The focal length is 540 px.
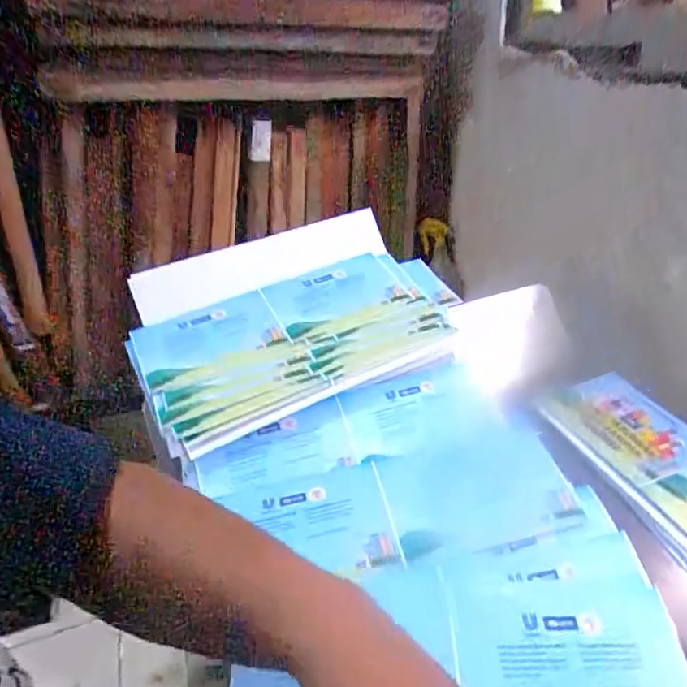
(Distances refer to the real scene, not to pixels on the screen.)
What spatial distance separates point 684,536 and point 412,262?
16.28 inches

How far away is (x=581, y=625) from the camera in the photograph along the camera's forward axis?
0.384 metres

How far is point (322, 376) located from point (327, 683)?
328mm

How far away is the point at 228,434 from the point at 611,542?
1.141ft

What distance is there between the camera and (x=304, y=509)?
46.8 centimetres

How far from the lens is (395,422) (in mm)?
562

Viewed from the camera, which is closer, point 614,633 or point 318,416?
point 614,633

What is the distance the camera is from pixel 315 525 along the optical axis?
0.456 meters

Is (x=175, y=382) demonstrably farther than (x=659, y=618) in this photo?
Yes

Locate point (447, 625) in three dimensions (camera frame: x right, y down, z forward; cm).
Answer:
(7.4, 20.3, 38.7)

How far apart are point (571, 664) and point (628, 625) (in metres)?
0.053

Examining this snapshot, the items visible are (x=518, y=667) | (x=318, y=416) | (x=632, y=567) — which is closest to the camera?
(x=518, y=667)

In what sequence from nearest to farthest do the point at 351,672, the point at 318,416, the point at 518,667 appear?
1. the point at 351,672
2. the point at 518,667
3. the point at 318,416

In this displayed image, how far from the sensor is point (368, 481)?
0.483m

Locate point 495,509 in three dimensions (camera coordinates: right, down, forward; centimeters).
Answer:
(12.8, 14.0, 45.4)

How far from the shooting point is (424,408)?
57.7 centimetres

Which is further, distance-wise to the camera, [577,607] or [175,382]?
[175,382]

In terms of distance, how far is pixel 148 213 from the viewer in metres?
0.579

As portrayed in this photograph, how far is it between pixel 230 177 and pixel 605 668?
0.603 metres

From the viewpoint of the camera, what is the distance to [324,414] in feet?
1.816

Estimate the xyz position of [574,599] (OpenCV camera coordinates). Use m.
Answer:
(0.169, 0.188, 0.396)

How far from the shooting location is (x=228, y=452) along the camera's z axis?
53.2 centimetres

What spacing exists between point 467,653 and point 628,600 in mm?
127
